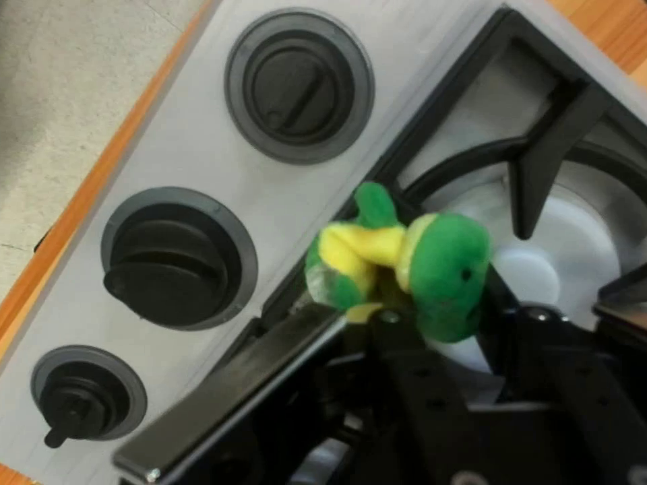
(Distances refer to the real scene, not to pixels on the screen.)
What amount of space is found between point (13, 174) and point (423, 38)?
34.65 inches

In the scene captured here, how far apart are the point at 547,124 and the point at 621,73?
0.03m

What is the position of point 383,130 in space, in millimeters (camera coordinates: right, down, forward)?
(21, -38, 168)

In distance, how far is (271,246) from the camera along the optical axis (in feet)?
0.61

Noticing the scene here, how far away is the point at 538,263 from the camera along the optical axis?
6.55 inches

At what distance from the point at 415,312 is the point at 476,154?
0.06m

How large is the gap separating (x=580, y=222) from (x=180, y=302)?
0.14 metres

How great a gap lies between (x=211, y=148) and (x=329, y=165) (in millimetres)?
42

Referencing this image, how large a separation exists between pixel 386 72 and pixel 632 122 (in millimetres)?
80

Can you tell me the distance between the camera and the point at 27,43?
77.2 cm

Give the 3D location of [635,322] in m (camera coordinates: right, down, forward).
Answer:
(0.074, 0.019, 0.112)

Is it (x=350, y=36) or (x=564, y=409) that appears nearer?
(x=564, y=409)

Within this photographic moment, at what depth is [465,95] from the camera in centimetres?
15.8

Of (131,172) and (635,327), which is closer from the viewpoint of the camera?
(635,327)

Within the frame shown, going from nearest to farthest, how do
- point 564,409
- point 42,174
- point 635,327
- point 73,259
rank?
point 564,409
point 635,327
point 73,259
point 42,174

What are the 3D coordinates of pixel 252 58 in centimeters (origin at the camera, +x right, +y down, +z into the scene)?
(-2.3, -6.0, 16.4)

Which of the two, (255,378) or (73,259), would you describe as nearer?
(255,378)

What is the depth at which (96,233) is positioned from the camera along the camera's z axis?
19.1 cm

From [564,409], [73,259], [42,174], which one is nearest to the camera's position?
[564,409]

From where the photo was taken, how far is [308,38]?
159mm

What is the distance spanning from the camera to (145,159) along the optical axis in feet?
0.59

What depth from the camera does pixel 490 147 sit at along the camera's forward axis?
0.16 meters

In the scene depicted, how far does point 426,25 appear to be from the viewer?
0.15 m
